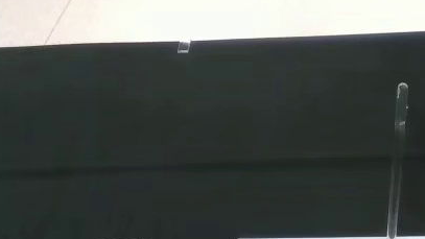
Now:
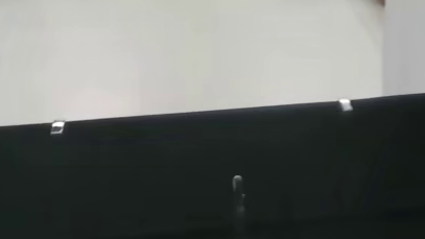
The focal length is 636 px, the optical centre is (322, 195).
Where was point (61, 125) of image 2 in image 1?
[187, 44]
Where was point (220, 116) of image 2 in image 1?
[350, 41]
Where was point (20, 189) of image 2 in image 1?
[147, 105]
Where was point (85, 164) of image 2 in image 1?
[211, 84]
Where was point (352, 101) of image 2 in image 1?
out of view
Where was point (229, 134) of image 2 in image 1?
[359, 60]
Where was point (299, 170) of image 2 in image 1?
out of view
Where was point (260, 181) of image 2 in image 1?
[394, 110]
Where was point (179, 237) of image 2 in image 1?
[307, 164]
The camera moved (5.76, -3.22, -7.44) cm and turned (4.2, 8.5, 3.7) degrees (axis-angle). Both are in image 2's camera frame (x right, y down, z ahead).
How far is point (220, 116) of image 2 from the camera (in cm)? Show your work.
Same point in image 1: (350, 41)
Lens distortion: small
With the camera's turn undone = (350, 41) rotated by (-4.2, -8.5, -3.7) degrees = (247, 90)
Parallax in x = 247 - 220 = 27 px
Pixels from centre = 247 - 322 = -75 px
Depth = (focal length * move right - pixels from centre * move ahead) / parallax = (636 * 5.76 - (-75) * (-7.44)) / 27 = (3663.36 - 558) / 27 = 3105.36 / 27 = 115.0 cm
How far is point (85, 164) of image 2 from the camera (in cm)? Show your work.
Same point in image 1: (211, 84)
Lens distortion: small
With the camera's turn undone = (211, 84) rotated by (-4.2, -8.5, -3.7) degrees = (106, 139)
Parallax in y = 139 - 164 = -25 px
Pixels from centre = 139 - 195 = -56 px
Depth = (focal length * move down - pixels from centre * move ahead) / parallax = (636 * (-3.22) - (-56) * (-7.44)) / (-25) = (-2047.92 - 416.64) / (-25) = -2464.56 / (-25) = 98.6 cm
